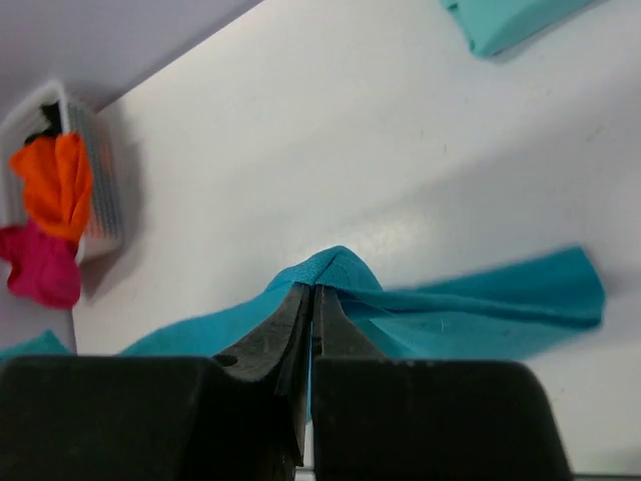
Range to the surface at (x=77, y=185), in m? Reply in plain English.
The surface at (x=77, y=185) sits 0.65 m from the camera.
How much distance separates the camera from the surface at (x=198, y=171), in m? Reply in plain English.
The distance from the camera to the surface at (x=198, y=171) is 0.66 m.
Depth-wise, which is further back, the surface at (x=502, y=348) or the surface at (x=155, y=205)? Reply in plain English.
Looking at the surface at (x=502, y=348) and the surface at (x=155, y=205), the one further back is the surface at (x=155, y=205).
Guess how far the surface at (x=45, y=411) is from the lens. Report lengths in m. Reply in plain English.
The depth at the surface at (x=45, y=411) is 0.03 m.
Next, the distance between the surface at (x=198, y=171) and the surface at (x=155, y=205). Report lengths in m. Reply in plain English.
In the real scene, the surface at (x=198, y=171) and the surface at (x=155, y=205) are separated by 0.12 m, point to point.
